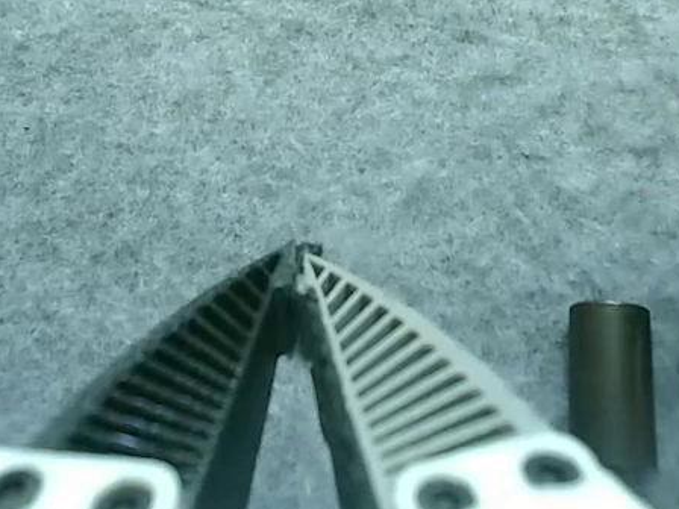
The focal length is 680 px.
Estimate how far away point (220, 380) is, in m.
0.093
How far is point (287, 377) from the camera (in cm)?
17.0
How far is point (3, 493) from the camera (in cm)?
6.9
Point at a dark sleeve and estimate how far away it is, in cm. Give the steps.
Location: (611, 382)
Edge pixels: (569, 395), (654, 393)
Apparent span = sqrt((654 - 569)^2 + (395 - 393)^2) = 85 px
Actual span: about 1.8 cm
Depth = focal length * actual span / apparent span = 680 * 1.8 / 85 = 14.4 cm
